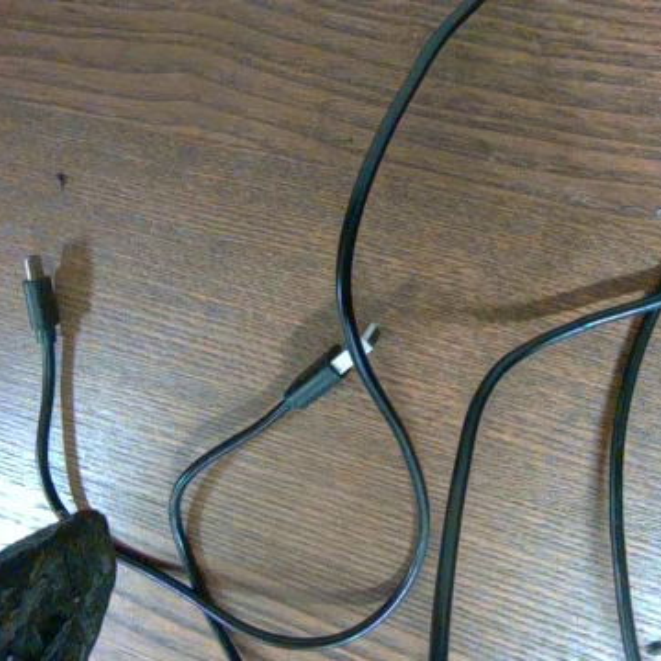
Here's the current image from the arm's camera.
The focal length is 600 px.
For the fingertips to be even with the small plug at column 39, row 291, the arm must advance 103 mm.
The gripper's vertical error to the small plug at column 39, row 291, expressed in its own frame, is 4 mm up.
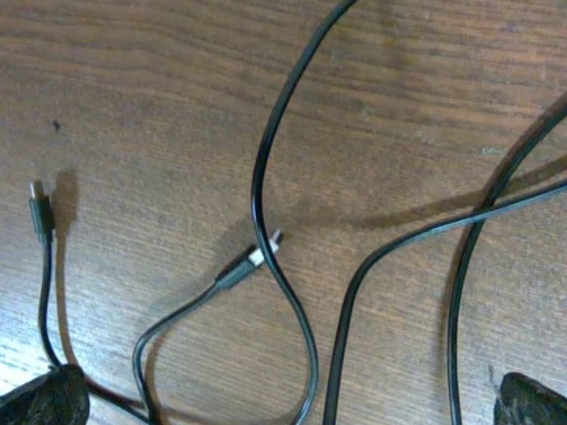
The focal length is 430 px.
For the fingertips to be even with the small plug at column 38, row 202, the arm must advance 104 mm.
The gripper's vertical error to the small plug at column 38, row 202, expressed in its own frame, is 6 mm up.
